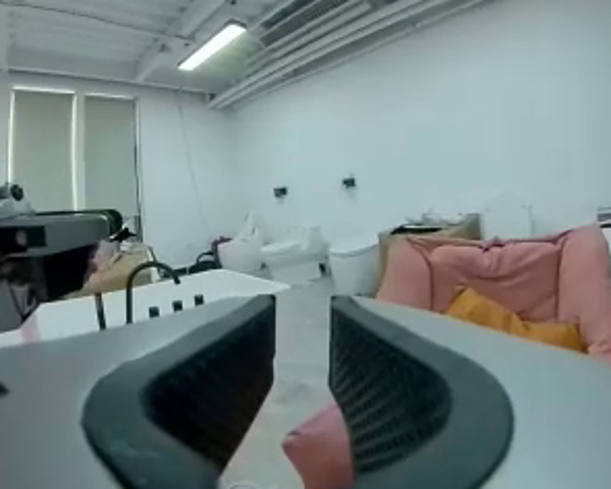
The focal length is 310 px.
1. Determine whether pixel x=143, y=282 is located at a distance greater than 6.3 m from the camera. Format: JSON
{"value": false}
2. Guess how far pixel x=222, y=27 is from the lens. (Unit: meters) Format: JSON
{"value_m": 2.271}
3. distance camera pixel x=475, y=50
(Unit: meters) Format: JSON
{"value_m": 2.152}
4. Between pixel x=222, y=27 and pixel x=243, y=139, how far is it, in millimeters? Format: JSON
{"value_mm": 2362}
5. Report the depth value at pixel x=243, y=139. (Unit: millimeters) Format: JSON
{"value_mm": 4605}
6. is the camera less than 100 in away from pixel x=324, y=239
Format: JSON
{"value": false}
